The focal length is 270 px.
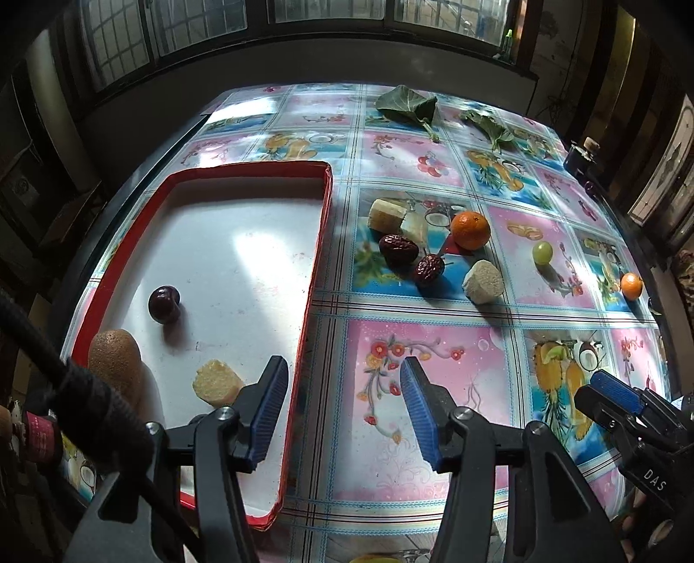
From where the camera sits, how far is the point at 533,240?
236 millimetres

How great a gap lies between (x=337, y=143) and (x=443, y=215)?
0.18 metres

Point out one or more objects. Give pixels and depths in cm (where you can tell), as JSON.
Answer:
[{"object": "red tray", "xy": [321, 225], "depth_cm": 19.1}, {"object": "brown kiwi", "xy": [115, 359]}, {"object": "small orange", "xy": [631, 285]}, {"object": "pale cut chunk", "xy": [217, 383], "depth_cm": 13.6}, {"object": "green grape", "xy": [542, 253], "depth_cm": 20.7}, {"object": "dark plum", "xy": [164, 304], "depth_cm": 16.7}]

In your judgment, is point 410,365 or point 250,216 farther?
point 250,216

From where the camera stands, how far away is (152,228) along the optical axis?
0.23 meters

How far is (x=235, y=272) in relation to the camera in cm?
20.6

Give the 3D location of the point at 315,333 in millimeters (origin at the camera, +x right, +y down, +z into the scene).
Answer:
(-20, 28, 184)

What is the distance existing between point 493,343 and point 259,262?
197mm

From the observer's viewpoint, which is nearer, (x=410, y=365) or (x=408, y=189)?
(x=410, y=365)

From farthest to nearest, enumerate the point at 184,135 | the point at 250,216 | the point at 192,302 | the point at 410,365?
the point at 184,135, the point at 250,216, the point at 192,302, the point at 410,365

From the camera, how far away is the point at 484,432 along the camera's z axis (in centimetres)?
6.5

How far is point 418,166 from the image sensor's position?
29.1cm

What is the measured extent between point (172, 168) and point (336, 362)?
0.37 meters

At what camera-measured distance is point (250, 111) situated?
1.299 ft

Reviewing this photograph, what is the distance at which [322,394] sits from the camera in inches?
6.38

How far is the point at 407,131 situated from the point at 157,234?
37.2 cm

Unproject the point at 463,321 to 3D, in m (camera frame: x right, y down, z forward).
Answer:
(0.091, 0.022, 0.189)

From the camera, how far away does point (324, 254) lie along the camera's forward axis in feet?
0.72
